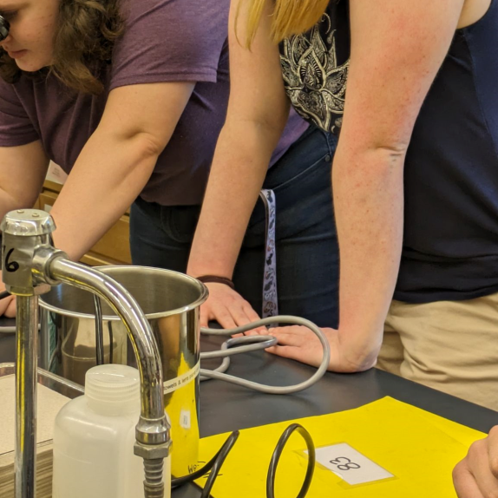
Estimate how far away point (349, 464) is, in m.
0.868
